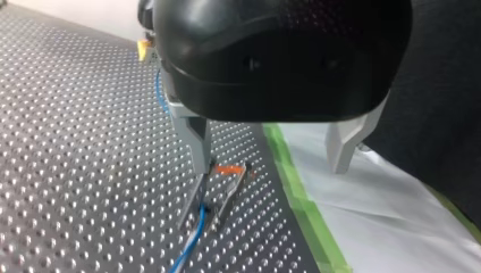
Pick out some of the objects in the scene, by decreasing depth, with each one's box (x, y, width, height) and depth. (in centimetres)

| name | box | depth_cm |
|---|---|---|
| green tape | [424, 184, 57, 59] | 76.2 |
| white paper sheet | [280, 124, 201, 149] | 59.0 |
| green tape | [264, 124, 88, 149] | 44.8 |

